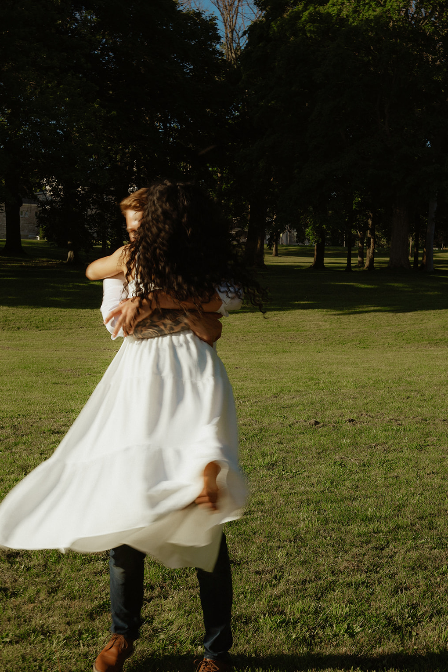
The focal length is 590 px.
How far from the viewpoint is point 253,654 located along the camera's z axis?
288cm

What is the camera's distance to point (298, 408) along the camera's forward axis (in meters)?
8.33

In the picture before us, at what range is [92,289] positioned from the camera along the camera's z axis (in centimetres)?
2574

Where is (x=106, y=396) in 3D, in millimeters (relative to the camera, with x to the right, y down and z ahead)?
(-520, 266, 2611)

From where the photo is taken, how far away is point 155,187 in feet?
8.65

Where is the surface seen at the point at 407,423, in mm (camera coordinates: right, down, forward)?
(2345, 1118, 7538)

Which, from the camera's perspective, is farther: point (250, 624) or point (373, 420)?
point (373, 420)

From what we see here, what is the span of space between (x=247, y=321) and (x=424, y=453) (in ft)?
49.6

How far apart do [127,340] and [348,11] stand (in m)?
31.0

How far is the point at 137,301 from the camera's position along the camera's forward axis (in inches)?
101

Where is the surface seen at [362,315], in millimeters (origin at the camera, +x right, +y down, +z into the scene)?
(5106, -761, 21730)

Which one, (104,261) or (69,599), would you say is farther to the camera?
(69,599)

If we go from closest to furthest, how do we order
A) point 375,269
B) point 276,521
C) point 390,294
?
point 276,521, point 390,294, point 375,269

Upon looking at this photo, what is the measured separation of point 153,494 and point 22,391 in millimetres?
7668

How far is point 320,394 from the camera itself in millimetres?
9473

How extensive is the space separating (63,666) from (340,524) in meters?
2.30

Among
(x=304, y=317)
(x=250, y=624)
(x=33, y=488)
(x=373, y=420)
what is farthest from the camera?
(x=304, y=317)

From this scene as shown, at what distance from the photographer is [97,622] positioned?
3086 millimetres

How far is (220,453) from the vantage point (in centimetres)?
231

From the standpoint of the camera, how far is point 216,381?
2535 millimetres

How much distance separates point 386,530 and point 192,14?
115 ft

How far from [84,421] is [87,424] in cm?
2
